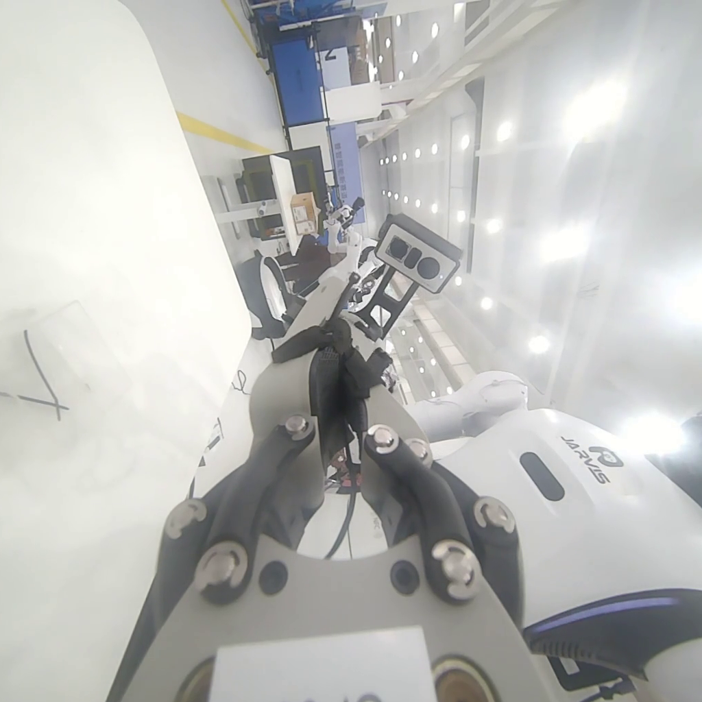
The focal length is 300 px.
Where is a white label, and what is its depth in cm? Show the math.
Location: (319, 676)
Endpoints: (212, 675), (432, 675)
Size in the image = 432 - 212 = 220 px
Real size ≈ 3.4 cm
Distance = focal length · real size / size in the image = 300 · 3.4 / 220 = 4.6 cm
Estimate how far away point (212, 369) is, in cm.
57.2
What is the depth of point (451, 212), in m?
5.906
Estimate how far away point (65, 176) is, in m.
0.325
